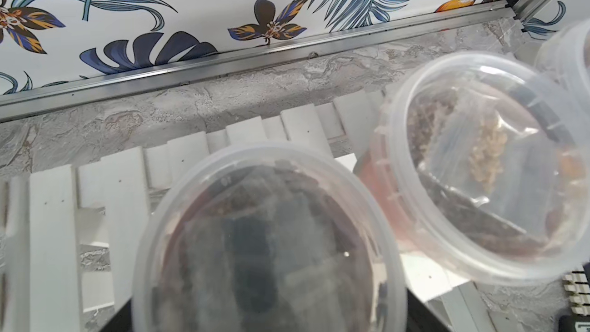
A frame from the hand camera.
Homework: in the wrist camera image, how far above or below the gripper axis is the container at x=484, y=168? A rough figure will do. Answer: 34 millimetres up
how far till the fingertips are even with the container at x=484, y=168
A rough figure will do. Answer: 18 millimetres
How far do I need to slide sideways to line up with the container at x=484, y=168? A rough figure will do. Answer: 66 millimetres to the right
